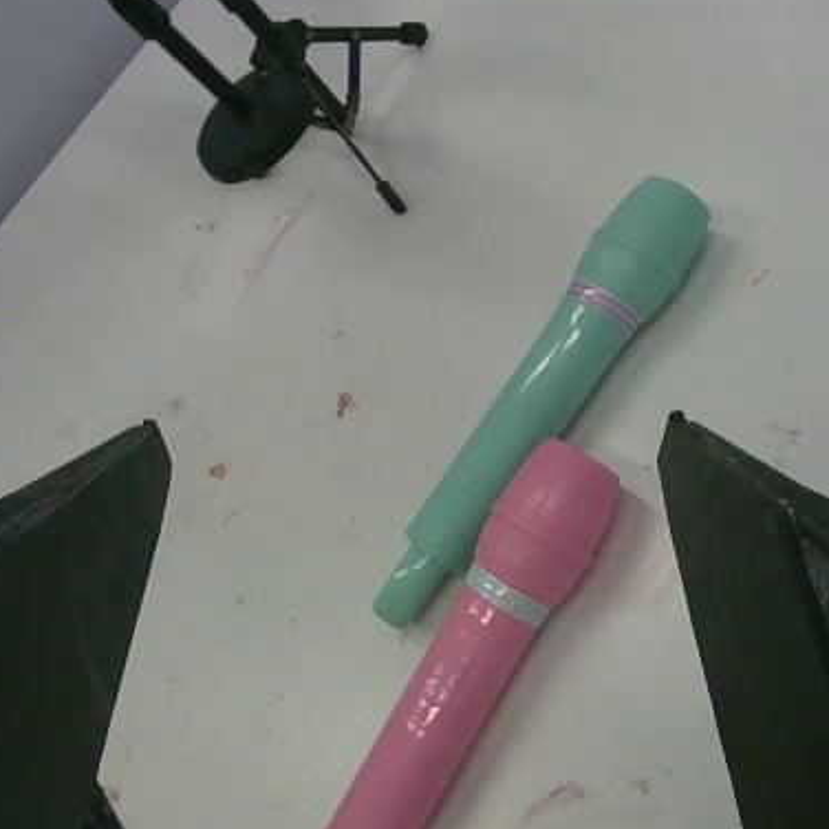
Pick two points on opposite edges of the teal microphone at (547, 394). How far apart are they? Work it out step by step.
Actual size ≈ 23.3 cm
Edges: (394, 624), (685, 188)
Size in the image = √((685 − 394)² + (624 − 188)²) = 524 px
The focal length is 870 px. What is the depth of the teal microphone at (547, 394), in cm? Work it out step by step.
Depth = focal length × actual size ÷ size in the image = 870 × 23.3 ÷ 524 = 38.7 cm
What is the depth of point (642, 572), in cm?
35.3
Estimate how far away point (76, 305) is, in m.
0.69
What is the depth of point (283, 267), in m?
0.57
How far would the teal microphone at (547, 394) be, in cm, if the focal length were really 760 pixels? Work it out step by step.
Depth = focal length × actual size ÷ size in the image = 760 × 23.3 ÷ 524 = 33.8 cm
